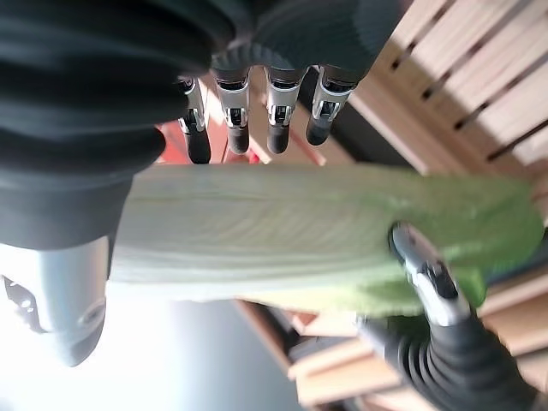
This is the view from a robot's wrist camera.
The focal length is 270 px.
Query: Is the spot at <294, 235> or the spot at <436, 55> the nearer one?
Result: the spot at <294, 235>
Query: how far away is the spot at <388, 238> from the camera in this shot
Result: Roughly 19 cm from the viewpoint.
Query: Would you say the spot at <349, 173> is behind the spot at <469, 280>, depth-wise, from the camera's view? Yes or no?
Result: no
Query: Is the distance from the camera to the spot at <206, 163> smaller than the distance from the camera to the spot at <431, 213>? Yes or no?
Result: yes
